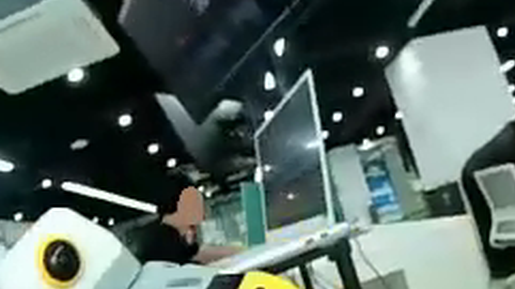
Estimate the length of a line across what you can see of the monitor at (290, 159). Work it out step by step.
True span: about 23.2 cm
Edge pixels: (282, 99), (300, 224)
Span in the image = sqrt((300 - 282)^2 + (224 - 99)^2) = 126 px
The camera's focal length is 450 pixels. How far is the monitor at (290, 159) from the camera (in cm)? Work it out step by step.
Depth = focal length * true span / span in the image = 450 * 23.2 / 126 = 82.9 cm
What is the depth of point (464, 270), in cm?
201.6
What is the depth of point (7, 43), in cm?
242.8
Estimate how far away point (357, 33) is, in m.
4.645
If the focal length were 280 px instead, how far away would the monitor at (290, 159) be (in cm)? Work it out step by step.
Depth = focal length * true span / span in the image = 280 * 23.2 / 126 = 51.6 cm
